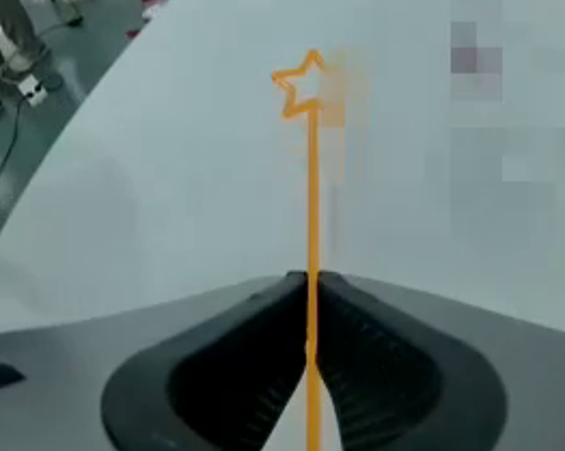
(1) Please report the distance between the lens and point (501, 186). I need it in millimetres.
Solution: 154mm
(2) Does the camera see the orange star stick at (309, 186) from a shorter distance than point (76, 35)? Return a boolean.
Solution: True
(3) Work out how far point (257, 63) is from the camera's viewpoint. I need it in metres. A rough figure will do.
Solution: 0.21m
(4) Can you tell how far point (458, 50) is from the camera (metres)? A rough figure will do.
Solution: 0.20m
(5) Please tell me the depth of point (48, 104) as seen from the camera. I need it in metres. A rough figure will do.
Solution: 1.35m
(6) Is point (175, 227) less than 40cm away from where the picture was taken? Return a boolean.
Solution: True
